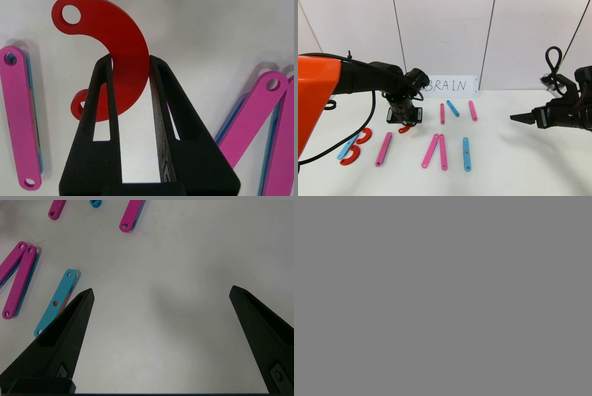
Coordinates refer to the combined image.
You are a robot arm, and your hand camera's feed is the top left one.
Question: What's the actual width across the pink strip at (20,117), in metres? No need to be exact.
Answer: 0.02 metres.

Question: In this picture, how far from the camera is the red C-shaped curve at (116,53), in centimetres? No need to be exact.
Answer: 12 centimetres.

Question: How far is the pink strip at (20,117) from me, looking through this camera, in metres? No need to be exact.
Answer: 0.19 metres.

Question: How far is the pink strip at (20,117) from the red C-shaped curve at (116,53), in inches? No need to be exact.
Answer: 4 inches.

